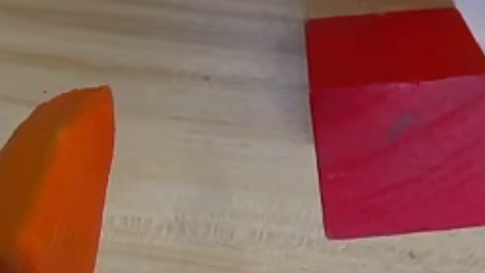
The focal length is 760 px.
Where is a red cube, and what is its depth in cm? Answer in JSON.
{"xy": [402, 86], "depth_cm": 16.0}
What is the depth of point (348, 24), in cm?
19.3
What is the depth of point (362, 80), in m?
0.162
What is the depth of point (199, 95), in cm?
20.7
